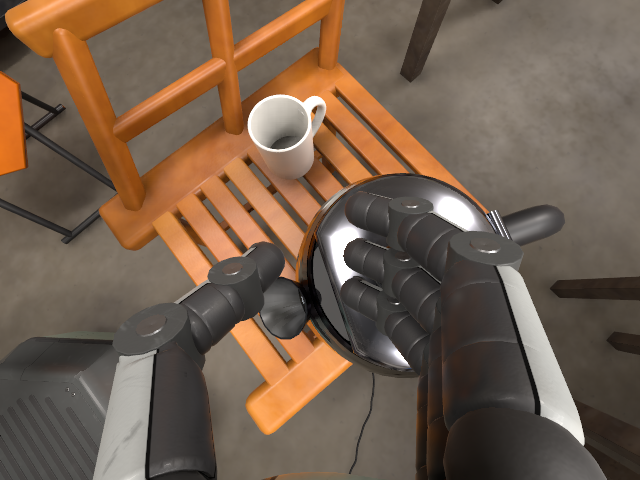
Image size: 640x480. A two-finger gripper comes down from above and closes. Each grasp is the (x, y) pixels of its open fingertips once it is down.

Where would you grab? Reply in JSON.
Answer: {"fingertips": [[251, 146], [315, 126]]}

